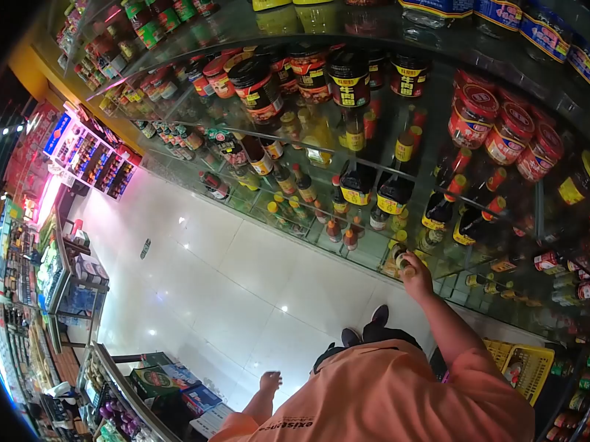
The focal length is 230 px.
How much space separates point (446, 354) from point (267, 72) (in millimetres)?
665

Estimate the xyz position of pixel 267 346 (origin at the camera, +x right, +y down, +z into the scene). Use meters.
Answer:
(-0.235, 0.998, 1.603)

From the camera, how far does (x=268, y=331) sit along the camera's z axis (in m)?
1.641

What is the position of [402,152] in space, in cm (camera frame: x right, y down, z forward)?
(19.0, -12.5, 35.9)

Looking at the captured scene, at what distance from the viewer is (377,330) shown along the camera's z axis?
130.8cm

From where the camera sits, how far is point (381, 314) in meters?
1.387

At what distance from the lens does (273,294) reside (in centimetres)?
164.9

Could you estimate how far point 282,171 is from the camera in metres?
0.886

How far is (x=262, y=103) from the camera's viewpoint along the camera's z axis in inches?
13.52

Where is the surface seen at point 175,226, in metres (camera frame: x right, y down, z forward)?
(-1.317, 0.056, 2.257)

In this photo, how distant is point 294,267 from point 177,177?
140.7 cm

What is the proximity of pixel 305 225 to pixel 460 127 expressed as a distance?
1216 millimetres

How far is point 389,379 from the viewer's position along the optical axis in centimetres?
29.7

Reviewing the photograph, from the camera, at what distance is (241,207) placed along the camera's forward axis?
1.639 metres

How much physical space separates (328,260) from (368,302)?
413mm

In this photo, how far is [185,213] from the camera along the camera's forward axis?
7.318 feet

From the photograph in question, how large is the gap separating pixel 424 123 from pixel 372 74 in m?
0.216
